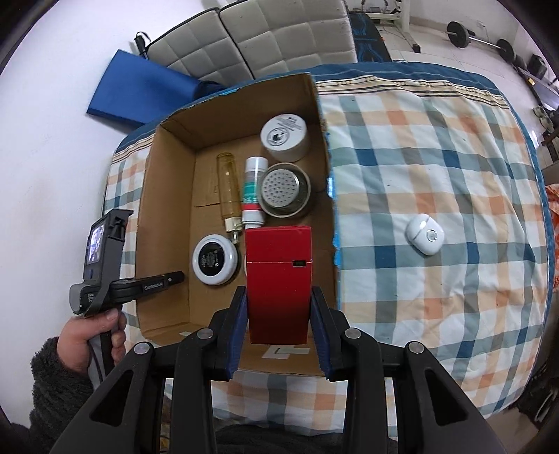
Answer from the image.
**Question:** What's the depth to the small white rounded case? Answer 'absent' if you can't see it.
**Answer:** approximately 234 mm

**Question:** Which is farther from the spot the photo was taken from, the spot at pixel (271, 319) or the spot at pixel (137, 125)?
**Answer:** the spot at pixel (137, 125)

